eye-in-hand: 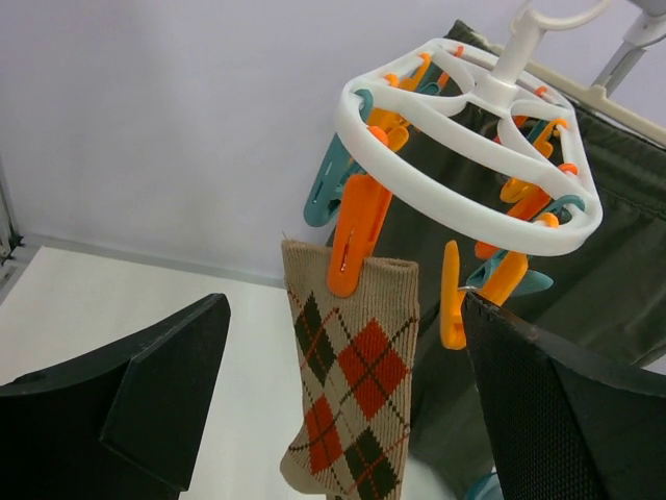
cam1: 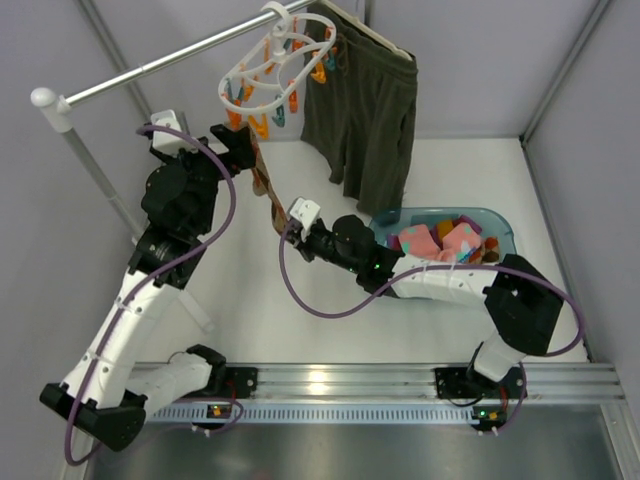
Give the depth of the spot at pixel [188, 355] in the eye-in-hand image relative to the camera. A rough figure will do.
Roughly 113 mm.
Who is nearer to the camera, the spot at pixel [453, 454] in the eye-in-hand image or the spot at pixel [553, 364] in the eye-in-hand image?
The spot at pixel [553, 364] in the eye-in-hand image.
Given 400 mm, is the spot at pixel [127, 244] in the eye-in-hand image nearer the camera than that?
No.
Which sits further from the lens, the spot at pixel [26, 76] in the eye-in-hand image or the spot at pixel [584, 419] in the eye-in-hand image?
The spot at pixel [26, 76] in the eye-in-hand image.
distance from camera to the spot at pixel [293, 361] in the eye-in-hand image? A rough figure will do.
Roughly 632 mm.
